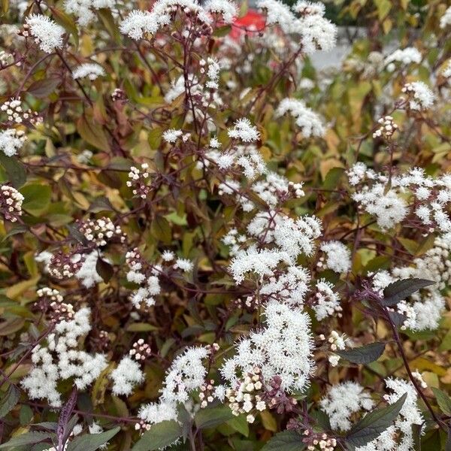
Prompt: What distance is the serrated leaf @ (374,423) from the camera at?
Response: 538 mm

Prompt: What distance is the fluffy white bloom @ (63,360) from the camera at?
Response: 656 mm

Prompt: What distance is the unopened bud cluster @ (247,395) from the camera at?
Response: 536 mm

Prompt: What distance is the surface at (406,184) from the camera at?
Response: 690 mm

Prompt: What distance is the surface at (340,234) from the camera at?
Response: 801 mm

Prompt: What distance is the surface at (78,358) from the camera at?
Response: 667 mm

